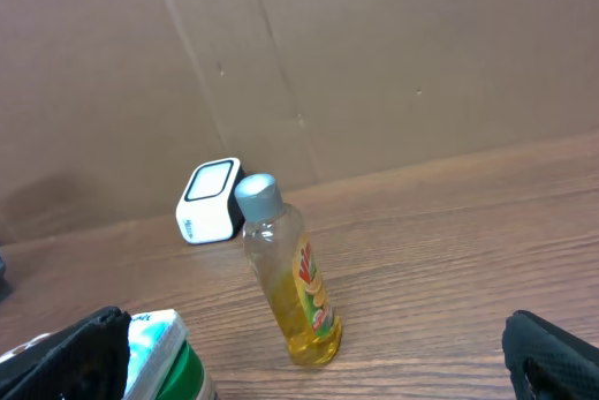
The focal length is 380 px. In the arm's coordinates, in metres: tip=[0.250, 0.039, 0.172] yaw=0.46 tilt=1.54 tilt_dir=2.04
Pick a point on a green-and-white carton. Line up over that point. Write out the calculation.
Green-and-white carton: at (162, 354)
Going straight down, the gripper lands: below the image
Error right in the image ≈ -0.132 m
Error up in the image ≈ 0.093 m
Image right, in the arm's axes = (cos(yaw), sin(yaw)) = (cos(0.46), sin(0.46)) = (0.896, 0.444)
Image up, in the arm's axes = (-sin(yaw), cos(yaw)) = (-0.444, 0.896)
Move = error right × image right + error up × image up = -0.132 × (0.896, 0.444) + 0.093 × (-0.444, 0.896) = (-0.160, 0.025) m
Goal = tip + move = (0.250, 0.039) + (-0.160, 0.025) = (0.090, 0.064) m
Distance to move = √((-0.160)² + 0.025²) = 0.162 m
Lined up already (within 0.02 m)? 0.162 ≥ 0.02, so no
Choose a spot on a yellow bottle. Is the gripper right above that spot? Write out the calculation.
Yellow bottle: at (289, 286)
Going straight down, the gripper lands: below the image
Error right in the image ≈ -0.060 m
Error up in the image ≈ 0.156 m
Image right, in the arm's axes = (cos(yaw), sin(yaw)) = (cos(0.46), sin(0.46)) = (0.896, 0.444)
Image up, in the arm's axes = (-sin(yaw), cos(yaw)) = (-0.444, 0.896)
Move = error right × image right + error up × image up = -0.060 × (0.896, 0.444) + 0.156 × (-0.444, 0.896) = (-0.123, 0.113) m
Goal = tip + move = (0.250, 0.039) + (-0.123, 0.113) = (0.127, 0.152) m
Distance to move = √((-0.123)² + 0.113²) = 0.167 m
Lined up (within 0.02 m)? 0.167 ≥ 0.02, so no
